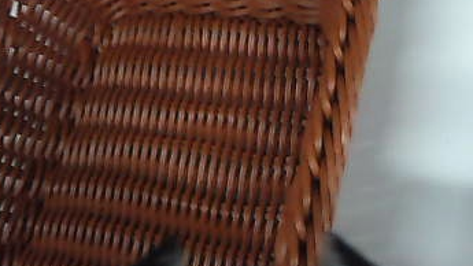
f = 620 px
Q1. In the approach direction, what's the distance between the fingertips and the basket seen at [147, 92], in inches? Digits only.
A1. 7.2

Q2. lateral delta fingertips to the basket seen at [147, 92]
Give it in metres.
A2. left by 0.053

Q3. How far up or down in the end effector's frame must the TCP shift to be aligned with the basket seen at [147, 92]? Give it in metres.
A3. down by 0.022

